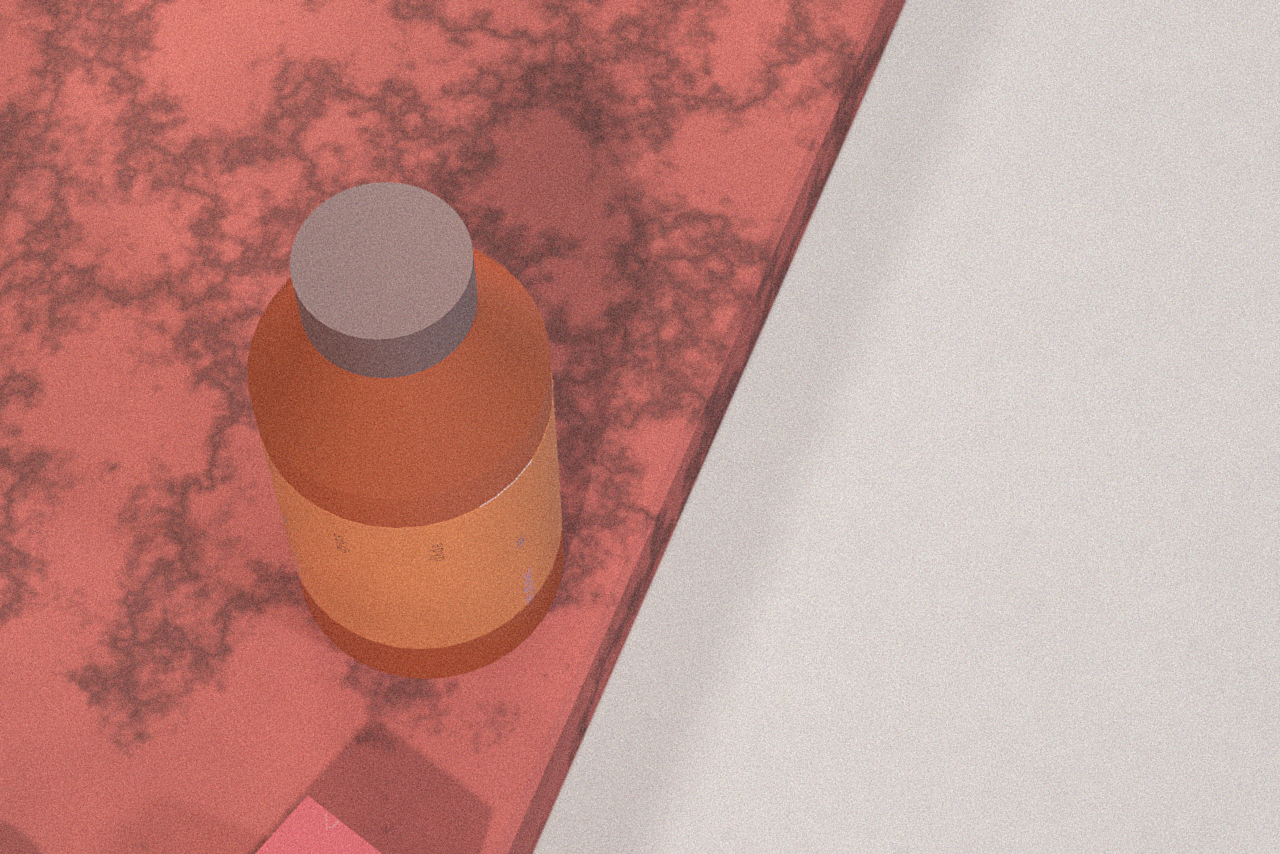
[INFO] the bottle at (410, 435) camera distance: 0.475 metres
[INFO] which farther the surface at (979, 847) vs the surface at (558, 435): The surface at (979, 847)
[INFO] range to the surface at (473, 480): 0.484 metres
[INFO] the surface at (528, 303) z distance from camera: 0.496 metres
